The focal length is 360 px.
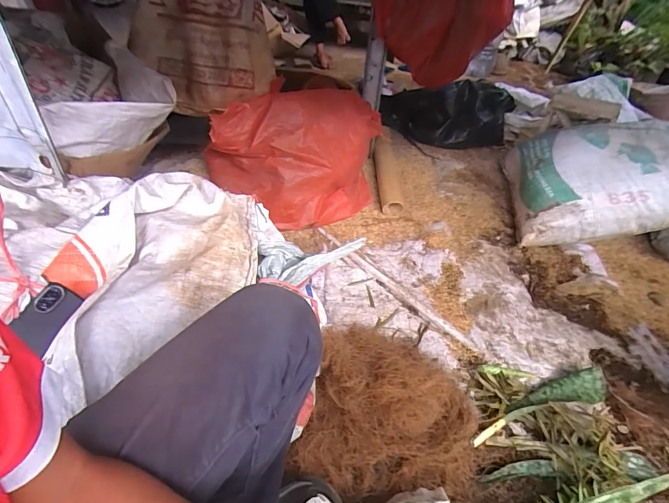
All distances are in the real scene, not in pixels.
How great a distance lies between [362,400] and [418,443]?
0.132 metres

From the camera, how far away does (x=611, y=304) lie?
1.014 meters

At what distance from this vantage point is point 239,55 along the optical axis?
1000 millimetres

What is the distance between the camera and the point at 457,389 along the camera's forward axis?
0.791 m

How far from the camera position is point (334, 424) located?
0.693 meters

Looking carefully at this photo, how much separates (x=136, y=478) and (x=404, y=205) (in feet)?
3.710

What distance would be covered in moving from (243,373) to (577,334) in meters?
0.954

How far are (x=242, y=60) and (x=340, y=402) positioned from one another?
0.911 m

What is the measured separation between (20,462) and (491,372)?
0.821m

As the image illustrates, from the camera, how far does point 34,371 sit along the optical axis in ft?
0.980

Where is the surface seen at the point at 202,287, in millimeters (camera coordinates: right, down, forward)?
(-231, 63, 632)

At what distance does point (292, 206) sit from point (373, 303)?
0.366 m

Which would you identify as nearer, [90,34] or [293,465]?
[293,465]

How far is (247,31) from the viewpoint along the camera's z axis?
96.9 cm

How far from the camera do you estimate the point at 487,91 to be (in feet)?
4.842

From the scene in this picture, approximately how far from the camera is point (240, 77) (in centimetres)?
101.0

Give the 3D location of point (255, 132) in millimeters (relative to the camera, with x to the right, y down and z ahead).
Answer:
(-210, -316, 964)

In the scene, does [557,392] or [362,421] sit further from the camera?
[557,392]

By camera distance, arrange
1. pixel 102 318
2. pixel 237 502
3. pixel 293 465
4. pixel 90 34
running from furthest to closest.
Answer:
pixel 90 34 > pixel 293 465 > pixel 102 318 > pixel 237 502

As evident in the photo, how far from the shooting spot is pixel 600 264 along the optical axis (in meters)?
1.133

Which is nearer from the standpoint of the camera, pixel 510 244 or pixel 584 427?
pixel 584 427

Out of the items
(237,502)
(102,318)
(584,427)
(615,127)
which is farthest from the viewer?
(615,127)

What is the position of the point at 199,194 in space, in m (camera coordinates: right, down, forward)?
(-0.293, -0.123, 0.786)
